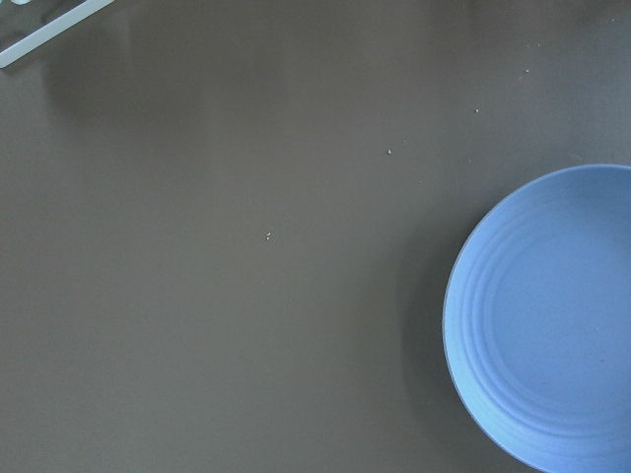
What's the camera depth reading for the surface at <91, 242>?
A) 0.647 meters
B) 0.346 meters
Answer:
B
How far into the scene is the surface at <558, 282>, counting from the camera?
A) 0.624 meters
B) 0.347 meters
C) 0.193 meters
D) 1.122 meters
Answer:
B
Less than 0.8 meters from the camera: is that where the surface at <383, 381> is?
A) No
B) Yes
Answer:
B
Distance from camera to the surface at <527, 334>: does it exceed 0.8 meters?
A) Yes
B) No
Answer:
B
